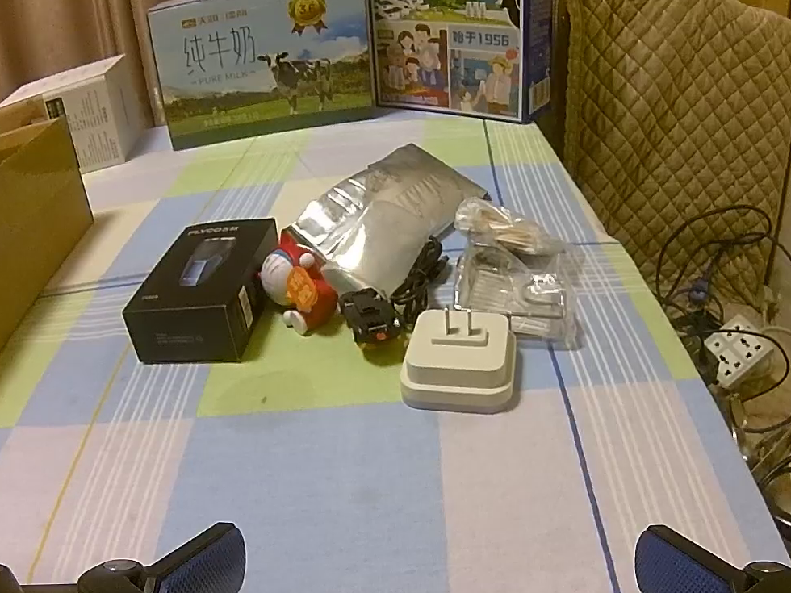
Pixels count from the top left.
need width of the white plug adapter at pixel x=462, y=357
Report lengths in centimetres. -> Maybe 6 cm.
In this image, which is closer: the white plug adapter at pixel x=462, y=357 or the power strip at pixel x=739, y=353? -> The white plug adapter is closer.
